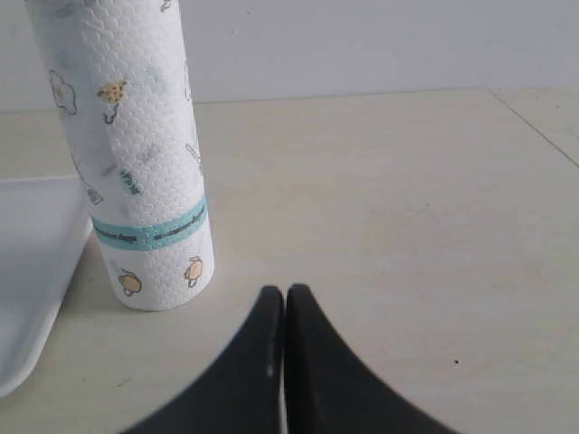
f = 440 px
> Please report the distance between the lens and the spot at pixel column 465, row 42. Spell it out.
Sixty-four centimetres.
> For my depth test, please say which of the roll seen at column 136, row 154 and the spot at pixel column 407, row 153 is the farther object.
The spot at pixel column 407, row 153.
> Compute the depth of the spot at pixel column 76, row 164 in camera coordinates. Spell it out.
Twenty-eight centimetres.
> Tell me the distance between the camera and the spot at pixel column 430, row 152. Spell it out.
Fifty-four centimetres.
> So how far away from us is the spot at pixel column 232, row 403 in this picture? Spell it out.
Seven centimetres.
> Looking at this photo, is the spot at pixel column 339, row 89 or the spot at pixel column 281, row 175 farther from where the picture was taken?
The spot at pixel column 339, row 89.
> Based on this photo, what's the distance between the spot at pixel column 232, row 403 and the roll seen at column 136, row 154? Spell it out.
Twenty-three centimetres.
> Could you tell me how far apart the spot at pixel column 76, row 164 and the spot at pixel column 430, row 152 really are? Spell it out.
Forty centimetres.
